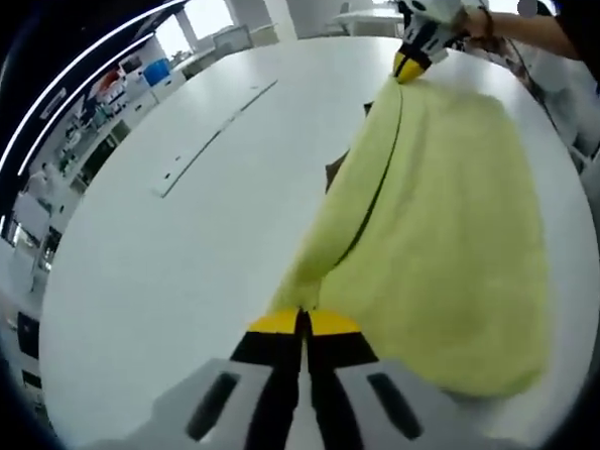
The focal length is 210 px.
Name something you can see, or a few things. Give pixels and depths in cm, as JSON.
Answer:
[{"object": "round white table", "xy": [191, 247], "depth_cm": 18.0}, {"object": "yellow garment", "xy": [443, 227], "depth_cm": 12.8}, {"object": "thin flat strip", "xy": [211, 138], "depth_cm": 27.6}]

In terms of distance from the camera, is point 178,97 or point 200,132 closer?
point 200,132

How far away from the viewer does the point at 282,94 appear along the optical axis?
0.973ft

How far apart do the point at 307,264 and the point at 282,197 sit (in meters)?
0.07

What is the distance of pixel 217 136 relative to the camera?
275 millimetres

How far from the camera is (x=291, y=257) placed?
0.15 metres

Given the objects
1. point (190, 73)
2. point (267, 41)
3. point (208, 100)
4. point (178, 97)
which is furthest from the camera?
point (267, 41)

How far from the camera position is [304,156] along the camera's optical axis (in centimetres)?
20.1

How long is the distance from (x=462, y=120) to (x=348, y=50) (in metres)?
0.37

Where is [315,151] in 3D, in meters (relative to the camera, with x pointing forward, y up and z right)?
(0.200, 0.072, 0.015)

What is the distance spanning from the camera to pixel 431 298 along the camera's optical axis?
0.353 feet

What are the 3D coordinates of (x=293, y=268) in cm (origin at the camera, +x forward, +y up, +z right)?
(12.8, -2.7, -0.4)

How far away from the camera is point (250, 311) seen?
0.449 feet

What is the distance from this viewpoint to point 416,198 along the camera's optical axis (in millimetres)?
144

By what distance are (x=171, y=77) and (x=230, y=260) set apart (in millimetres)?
2438

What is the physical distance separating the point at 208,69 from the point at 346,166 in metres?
0.92

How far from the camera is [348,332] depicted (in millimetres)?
88

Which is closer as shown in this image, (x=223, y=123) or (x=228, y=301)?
(x=228, y=301)
